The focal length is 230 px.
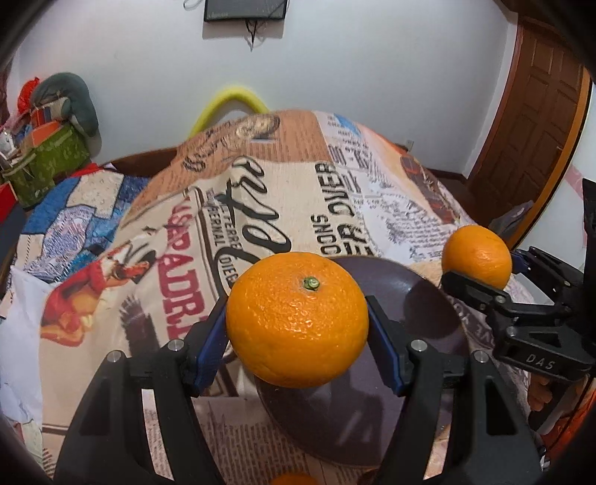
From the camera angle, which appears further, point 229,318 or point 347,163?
point 347,163

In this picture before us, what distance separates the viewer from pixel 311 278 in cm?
8.8

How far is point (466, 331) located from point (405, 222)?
187mm

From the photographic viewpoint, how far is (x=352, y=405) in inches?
5.40

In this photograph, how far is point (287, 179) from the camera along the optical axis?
0.342m

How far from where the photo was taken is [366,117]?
129.1 centimetres

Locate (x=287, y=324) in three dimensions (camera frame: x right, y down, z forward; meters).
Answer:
(-0.004, 0.029, 0.076)

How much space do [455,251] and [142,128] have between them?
4.867 feet

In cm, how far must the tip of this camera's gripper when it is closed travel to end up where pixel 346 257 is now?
10.9

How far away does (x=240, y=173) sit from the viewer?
309mm

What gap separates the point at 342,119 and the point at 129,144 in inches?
50.29

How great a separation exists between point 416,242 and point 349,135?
311mm

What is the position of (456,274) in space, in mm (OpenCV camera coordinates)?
(104, 22, 124)

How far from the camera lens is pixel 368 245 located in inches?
11.16

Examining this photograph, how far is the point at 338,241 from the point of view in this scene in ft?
0.879

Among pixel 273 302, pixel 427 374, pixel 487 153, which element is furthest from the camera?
pixel 487 153

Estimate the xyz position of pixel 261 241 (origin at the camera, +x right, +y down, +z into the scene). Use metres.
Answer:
(-0.042, 0.001, 0.257)

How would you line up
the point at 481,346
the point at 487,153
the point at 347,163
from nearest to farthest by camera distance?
the point at 481,346
the point at 347,163
the point at 487,153

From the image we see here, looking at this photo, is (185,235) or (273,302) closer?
(273,302)

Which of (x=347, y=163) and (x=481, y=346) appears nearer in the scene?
(x=481, y=346)

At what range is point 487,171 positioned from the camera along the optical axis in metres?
1.475

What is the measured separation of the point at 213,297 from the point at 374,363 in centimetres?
15.1

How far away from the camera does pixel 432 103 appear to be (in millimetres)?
1244

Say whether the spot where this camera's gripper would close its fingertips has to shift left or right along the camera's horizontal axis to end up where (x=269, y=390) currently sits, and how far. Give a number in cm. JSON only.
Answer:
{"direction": "left", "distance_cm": 2.0}

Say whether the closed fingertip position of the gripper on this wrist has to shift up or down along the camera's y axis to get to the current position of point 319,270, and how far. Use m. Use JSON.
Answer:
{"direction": "up", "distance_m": 0.023}

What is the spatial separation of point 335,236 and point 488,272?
0.185m

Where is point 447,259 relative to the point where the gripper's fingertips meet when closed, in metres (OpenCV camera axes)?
(0.106, -0.022, 0.008)
